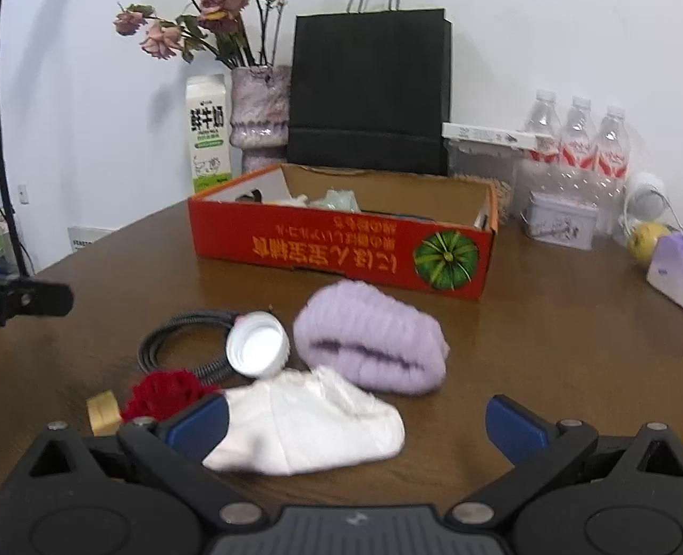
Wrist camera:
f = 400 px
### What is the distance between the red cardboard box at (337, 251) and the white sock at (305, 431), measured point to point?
21.2 cm.

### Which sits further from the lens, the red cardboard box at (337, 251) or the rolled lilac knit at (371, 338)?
The red cardboard box.

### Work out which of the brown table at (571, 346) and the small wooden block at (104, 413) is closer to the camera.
The small wooden block.

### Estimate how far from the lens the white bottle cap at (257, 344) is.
24.8 cm.

